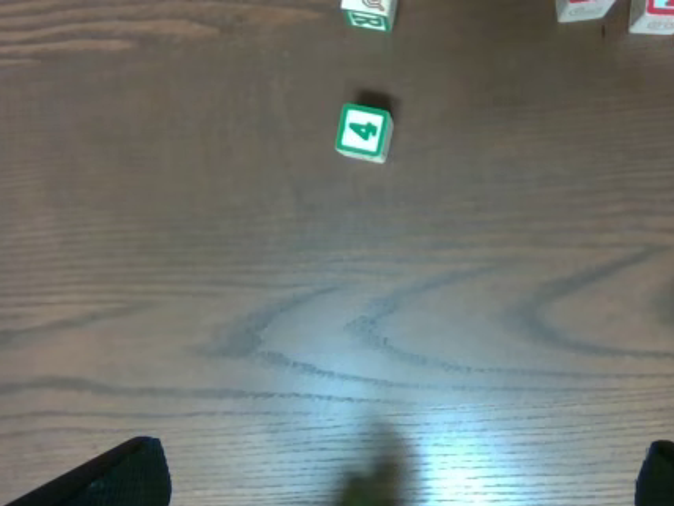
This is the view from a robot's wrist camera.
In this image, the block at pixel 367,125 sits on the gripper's left.
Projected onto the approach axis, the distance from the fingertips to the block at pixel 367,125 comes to 25.9 cm.
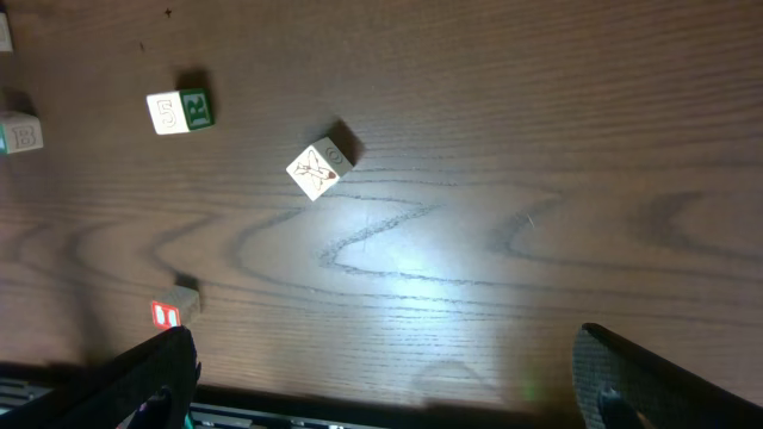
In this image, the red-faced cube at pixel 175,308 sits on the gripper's left.
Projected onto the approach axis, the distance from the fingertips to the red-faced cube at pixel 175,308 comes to 21.4 cm.
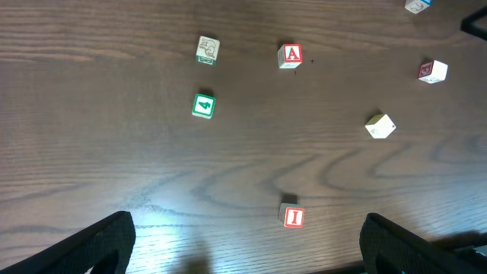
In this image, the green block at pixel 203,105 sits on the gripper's left.
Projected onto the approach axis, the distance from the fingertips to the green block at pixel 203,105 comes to 27.6 cm.
